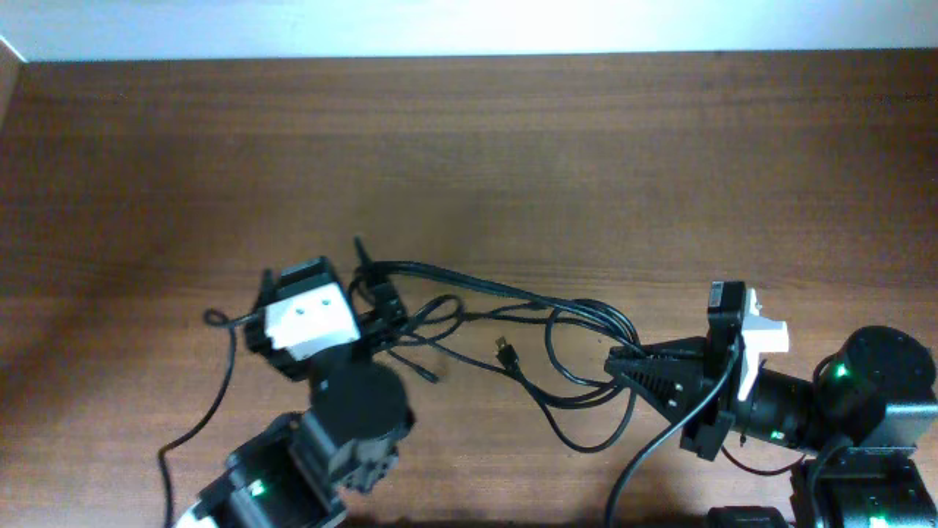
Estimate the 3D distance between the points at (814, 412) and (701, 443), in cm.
8.7
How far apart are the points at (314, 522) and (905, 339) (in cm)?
43.7
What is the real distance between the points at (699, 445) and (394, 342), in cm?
26.6
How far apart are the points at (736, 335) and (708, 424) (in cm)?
7.8
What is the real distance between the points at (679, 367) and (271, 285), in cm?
36.0
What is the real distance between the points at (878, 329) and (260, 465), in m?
0.451
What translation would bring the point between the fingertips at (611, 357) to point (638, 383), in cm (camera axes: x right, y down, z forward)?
2.1, 2.2, -0.6
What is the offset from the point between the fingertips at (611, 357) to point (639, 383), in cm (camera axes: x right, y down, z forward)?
2.2, 2.2, -0.7
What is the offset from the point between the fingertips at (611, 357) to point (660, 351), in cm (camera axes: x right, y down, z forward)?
3.6, -0.8, -2.1
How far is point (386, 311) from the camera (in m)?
0.578
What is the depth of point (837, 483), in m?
0.476
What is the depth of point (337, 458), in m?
0.444
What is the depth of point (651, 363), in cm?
55.0
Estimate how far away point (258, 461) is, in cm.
48.1
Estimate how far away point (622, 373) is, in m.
0.575
